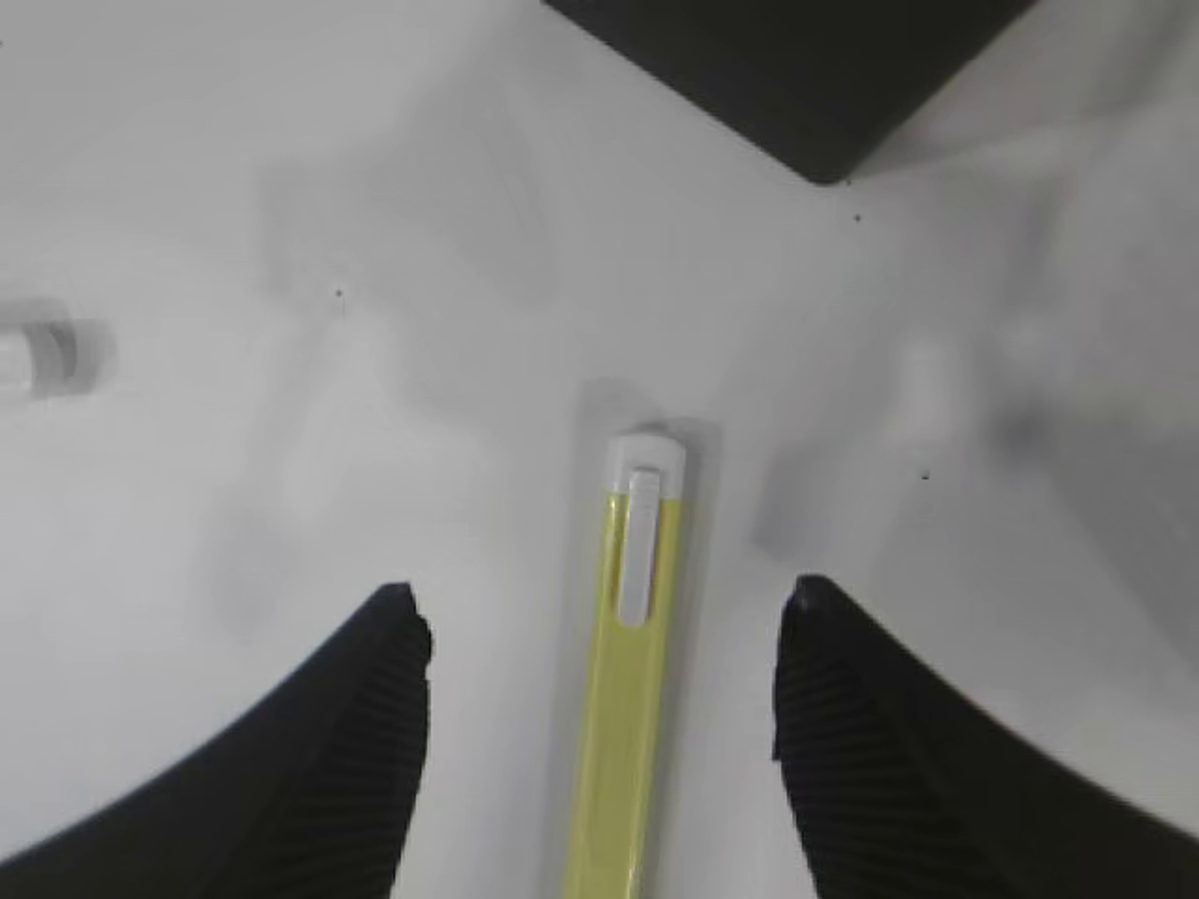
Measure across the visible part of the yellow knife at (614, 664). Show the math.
Real size ≈ 1.5 cm
Edges: (586, 662), (665, 670)
Size in pixels = √((665 − 586)² + (670 − 662)²) = 79 px
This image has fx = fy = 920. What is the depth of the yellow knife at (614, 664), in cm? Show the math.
Distance = focal length × real size ÷ size in pixels = 920 × 1.5 ÷ 79 = 17.5 cm
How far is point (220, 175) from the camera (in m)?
0.190
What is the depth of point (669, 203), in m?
0.185
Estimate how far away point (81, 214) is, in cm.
19.2
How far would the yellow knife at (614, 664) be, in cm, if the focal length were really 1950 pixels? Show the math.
Distance = focal length × real size ÷ size in pixels = 1950 × 1.5 ÷ 79 = 37.0 cm
